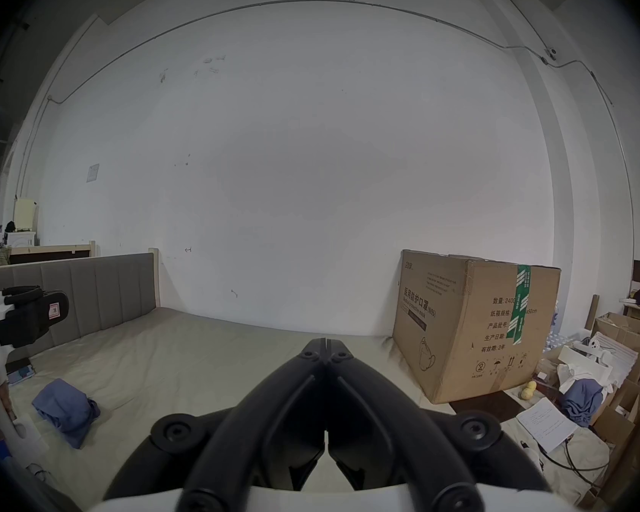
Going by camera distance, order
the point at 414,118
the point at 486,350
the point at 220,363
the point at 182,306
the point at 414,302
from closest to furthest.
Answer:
the point at 486,350, the point at 220,363, the point at 414,302, the point at 414,118, the point at 182,306

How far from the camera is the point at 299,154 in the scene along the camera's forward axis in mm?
1116

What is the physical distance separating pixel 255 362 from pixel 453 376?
0.727 m

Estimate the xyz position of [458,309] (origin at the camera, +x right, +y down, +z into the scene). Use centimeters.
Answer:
(40.7, 16.1, 54.1)

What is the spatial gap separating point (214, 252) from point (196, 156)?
24.66 inches

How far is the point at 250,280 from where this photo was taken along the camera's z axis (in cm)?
117.3

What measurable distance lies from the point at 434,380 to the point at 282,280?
87.6 centimetres

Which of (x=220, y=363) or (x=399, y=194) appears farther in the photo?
(x=399, y=194)

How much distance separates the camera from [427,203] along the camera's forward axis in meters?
1.105

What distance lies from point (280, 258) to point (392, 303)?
67.7 cm

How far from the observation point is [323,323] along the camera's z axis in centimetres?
117.5

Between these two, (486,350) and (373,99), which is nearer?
(486,350)

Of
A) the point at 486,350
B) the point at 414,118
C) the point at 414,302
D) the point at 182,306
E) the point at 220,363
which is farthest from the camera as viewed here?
the point at 182,306

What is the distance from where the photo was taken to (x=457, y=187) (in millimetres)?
1086

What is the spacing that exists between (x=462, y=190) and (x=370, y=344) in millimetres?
1040

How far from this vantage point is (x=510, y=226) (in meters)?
1.077

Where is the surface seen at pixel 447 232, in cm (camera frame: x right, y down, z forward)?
(74.1, -13.5, 111.2)

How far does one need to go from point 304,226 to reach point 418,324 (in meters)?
0.740

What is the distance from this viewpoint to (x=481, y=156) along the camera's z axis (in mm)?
1055

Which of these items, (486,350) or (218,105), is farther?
(218,105)

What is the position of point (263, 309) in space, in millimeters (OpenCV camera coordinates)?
(-321, 303, 1179)

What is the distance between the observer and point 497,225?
1085mm

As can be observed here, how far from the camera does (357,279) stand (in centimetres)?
115.5
